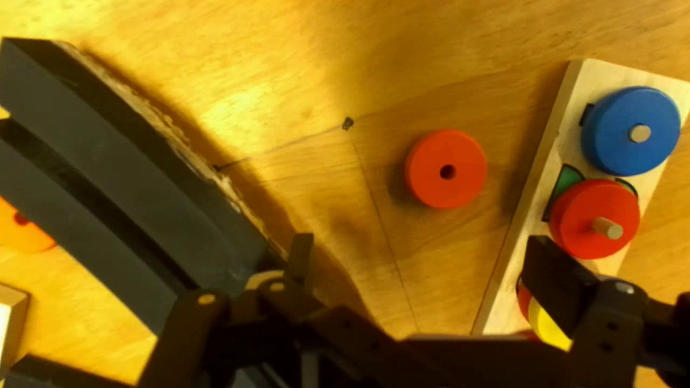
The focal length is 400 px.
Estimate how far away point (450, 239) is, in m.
0.201
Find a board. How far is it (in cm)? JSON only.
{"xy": [595, 77], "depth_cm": 16.6}
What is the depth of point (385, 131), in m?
0.185
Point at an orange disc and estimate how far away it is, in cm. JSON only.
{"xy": [446, 167], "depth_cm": 18.1}
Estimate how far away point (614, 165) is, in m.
0.165
